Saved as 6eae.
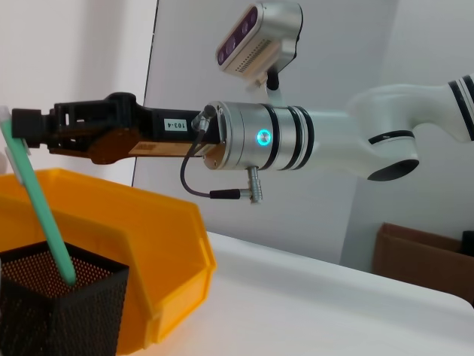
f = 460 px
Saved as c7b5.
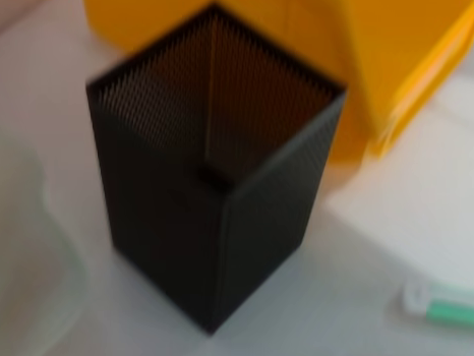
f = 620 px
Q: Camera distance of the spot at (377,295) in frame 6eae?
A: 26.0 inches.
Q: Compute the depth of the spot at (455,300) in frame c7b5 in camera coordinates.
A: 11.8 inches, roughly.
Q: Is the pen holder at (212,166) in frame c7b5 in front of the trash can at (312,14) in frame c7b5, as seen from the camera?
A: no
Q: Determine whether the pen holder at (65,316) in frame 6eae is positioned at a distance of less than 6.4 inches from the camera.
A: no
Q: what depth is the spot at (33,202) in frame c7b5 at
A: Looks like 11.4 inches.
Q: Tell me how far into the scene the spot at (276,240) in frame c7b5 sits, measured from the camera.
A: 11.2 inches, roughly.
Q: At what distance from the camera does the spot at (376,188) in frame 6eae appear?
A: Around 117.6 inches.
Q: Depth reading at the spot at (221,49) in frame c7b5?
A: 11.0 inches, roughly.
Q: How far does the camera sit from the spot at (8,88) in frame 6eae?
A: I'd estimate 19.1 inches.
